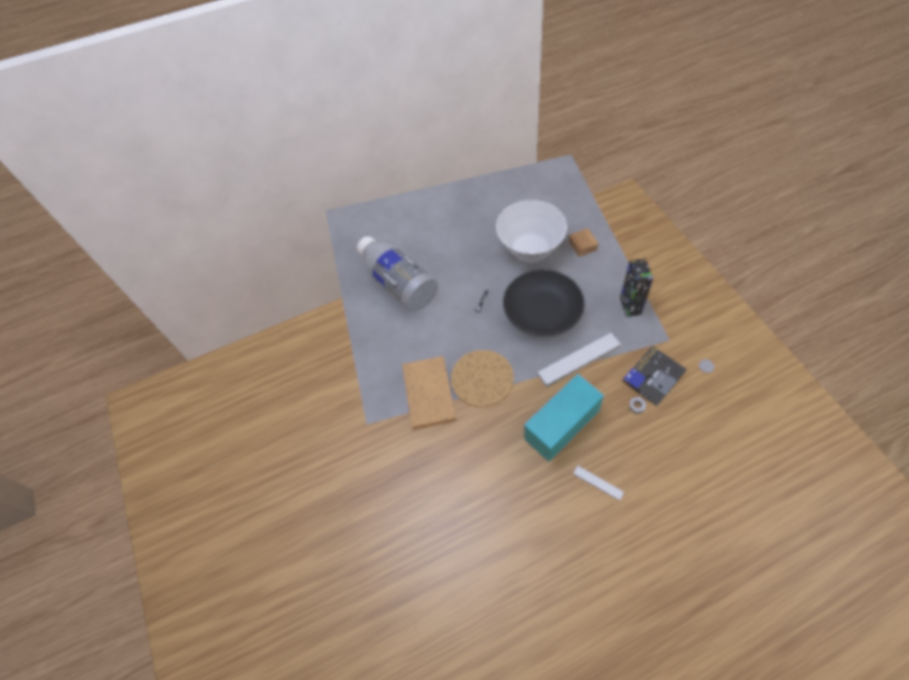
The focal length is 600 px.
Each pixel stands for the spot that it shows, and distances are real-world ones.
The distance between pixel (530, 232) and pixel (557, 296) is 0.13 metres.
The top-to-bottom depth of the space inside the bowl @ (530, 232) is 0.05 metres.
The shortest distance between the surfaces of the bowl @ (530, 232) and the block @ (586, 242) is 0.02 metres.
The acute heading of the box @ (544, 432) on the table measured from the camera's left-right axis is 43 deg.
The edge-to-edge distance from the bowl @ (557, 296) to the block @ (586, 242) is 0.06 metres.
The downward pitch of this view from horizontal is 58 deg.
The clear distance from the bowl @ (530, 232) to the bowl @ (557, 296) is 0.02 metres.
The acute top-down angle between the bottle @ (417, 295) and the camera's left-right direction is 47 deg.
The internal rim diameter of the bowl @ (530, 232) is 0.11 metres.
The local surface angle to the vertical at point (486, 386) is 90 deg.
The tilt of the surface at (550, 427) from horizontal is 0 deg.
